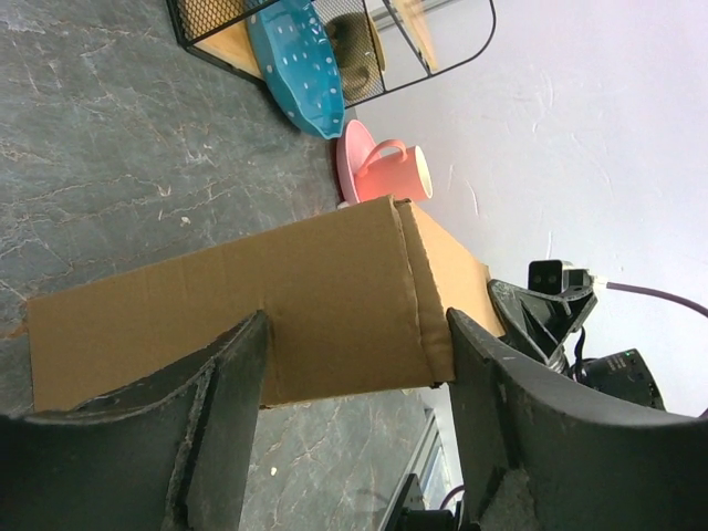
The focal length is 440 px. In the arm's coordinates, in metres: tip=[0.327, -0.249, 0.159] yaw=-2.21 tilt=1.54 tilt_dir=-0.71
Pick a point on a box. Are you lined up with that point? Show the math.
Box: pixel (355, 284)
Going straight down, the gripper lands at: (58, 386)
Offset right in the image: about -0.014 m (measured parallel to the ground, though from here the point appears right of the landing spot)
Offset up in the image: about 0.005 m
Image right, in the arm's axes = (cos(yaw), sin(yaw)) = (cos(-2.21), sin(-2.21)) = (-0.597, -0.803)
Image up, in the arm's axes = (-sin(yaw), cos(yaw)) = (0.803, -0.597)
Move = offset right * image right + offset up * image up = -0.014 * (-0.597, -0.803) + 0.005 * (0.803, -0.597) = (0.012, 0.008) m
Target = tip + move = (0.327, -0.249) + (0.012, 0.008) = (0.339, -0.241) m
Length of the move = sqrt(0.012^2 + 0.008^2) = 0.014 m
Lined up (within 0.02 m)? 0.014 < 0.02, so yes
